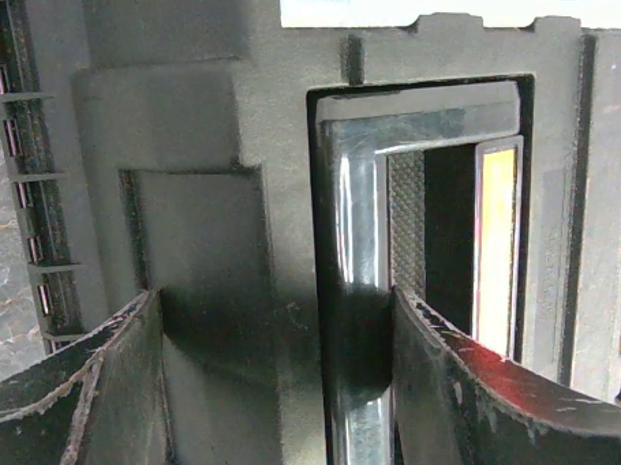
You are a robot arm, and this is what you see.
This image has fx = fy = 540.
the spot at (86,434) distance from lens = 8 cm
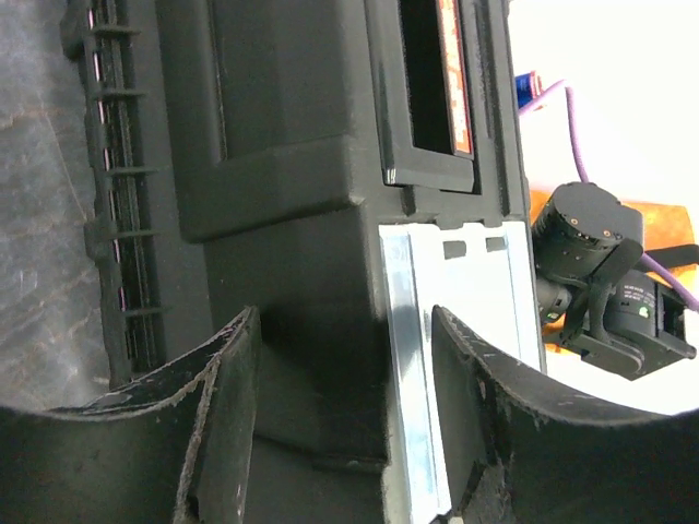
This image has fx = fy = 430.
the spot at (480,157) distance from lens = 19 cm
